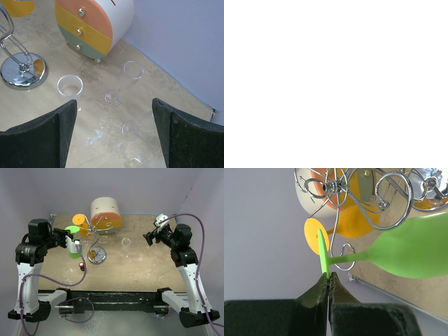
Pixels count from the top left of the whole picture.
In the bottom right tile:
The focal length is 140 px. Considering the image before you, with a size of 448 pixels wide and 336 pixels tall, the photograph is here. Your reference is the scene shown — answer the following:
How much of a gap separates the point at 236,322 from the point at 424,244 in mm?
156

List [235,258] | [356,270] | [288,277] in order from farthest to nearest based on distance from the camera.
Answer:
[356,270] > [288,277] > [235,258]

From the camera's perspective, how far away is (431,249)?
0.447 ft

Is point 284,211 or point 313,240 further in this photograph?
point 284,211

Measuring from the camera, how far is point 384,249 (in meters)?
0.15

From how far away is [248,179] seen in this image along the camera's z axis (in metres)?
0.51

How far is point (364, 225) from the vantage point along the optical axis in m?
0.31

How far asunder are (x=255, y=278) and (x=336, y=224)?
51.6 cm

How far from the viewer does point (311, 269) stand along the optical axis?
0.71 metres

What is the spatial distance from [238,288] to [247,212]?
303 mm

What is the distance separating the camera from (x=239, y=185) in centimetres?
49.7

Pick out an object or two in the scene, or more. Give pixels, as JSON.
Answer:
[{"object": "rack", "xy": [392, 189]}, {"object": "orange glass", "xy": [355, 220]}, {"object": "green wine glass", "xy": [413, 248]}]

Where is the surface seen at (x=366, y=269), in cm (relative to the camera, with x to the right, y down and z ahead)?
(14.6, 8.2, 69.1)

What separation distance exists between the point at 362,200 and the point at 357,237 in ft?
0.68

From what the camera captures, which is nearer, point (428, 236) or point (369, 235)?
point (428, 236)

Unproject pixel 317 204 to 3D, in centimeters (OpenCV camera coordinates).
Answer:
(-6.8, -15.9, 44.9)

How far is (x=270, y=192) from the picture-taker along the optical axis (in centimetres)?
55.1

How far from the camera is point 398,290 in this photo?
562 mm
